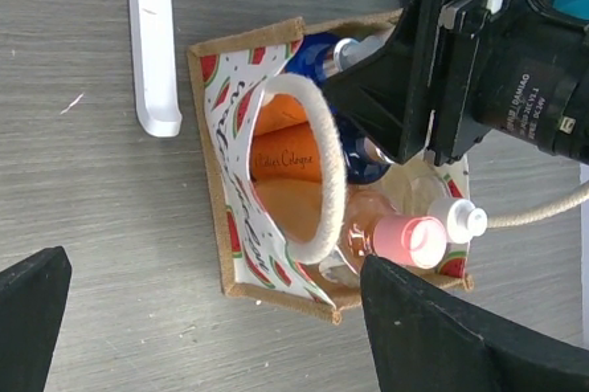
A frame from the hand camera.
How far does the hand have to reach forward to get level with the bag at pixel <234, 72>?
Answer: About 23.4 cm
Is the gripper more to the left than the bag at pixel <234, 72> is?
Answer: Yes
